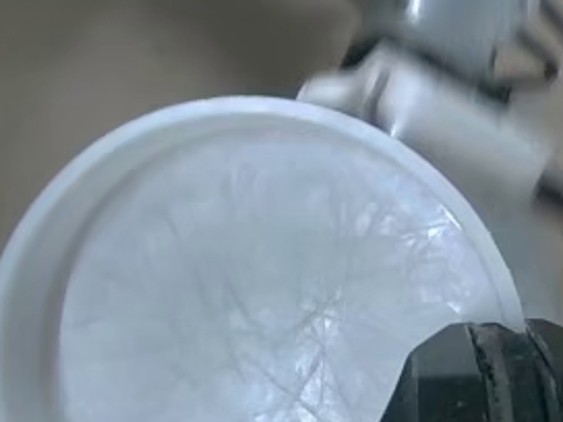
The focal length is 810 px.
Input: The lid at pixel (x=234, y=360) — depth, in centimetres? Reply in plain English.
Output: Looks like 11.5 centimetres.
Input: Point (x=259, y=104) — depth, in centimetres? Reply in plain English.
Output: Looks like 10.7 centimetres.
Input: Point (x=520, y=187) — depth, in centimetres? Reply in plain English.
Output: Looks like 23.0 centimetres.
Input: Point (x=17, y=385) — depth, in centimetres? Reply in plain English.
Output: Looks like 11.3 centimetres.
Input: Point (x=344, y=129) — depth, in centimetres? Reply in plain English.
Output: Looks like 10.5 centimetres.
Input: Point (x=468, y=87) — depth, in centimetres? Reply in plain English.
Output: Looks like 24.9 centimetres.
